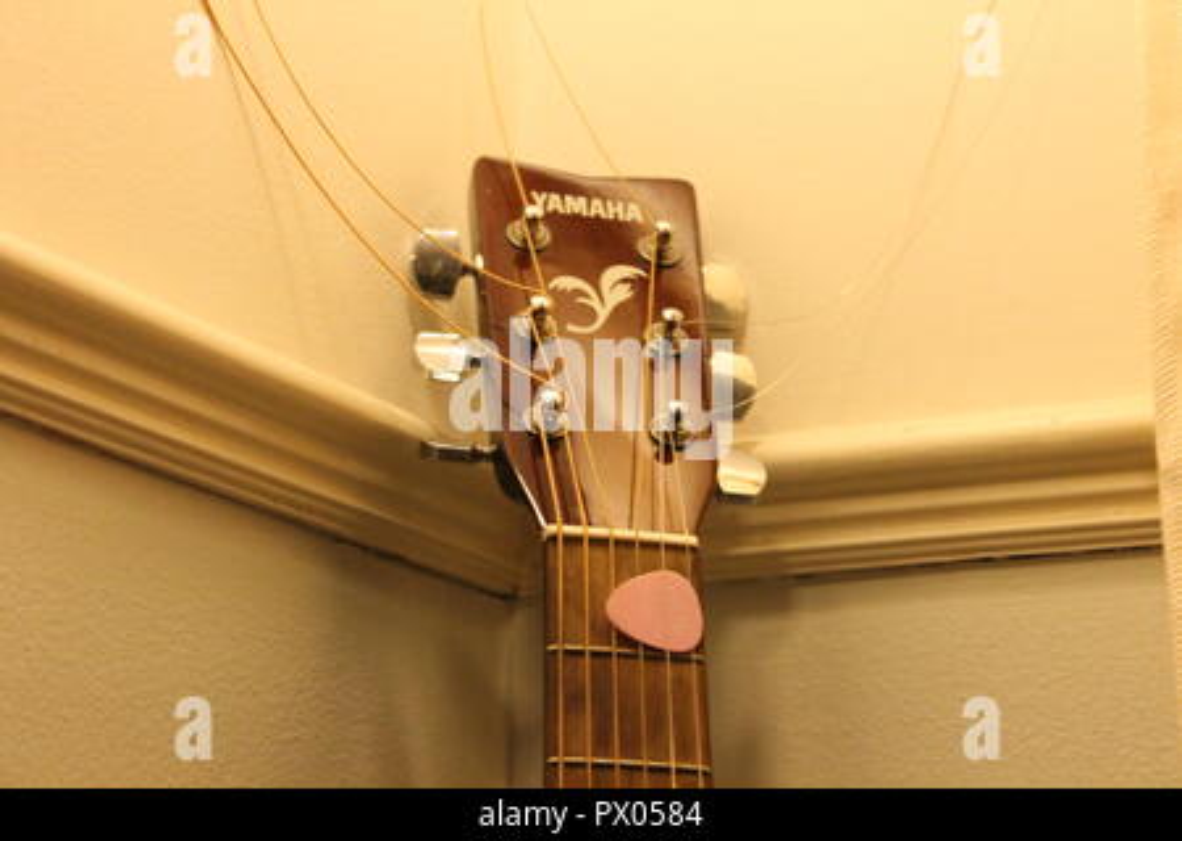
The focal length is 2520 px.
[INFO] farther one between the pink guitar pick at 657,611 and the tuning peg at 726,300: tuning peg
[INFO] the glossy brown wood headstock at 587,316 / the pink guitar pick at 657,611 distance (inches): 4.3
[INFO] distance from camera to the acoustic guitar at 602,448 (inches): 28.4
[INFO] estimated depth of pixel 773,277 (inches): 31.4
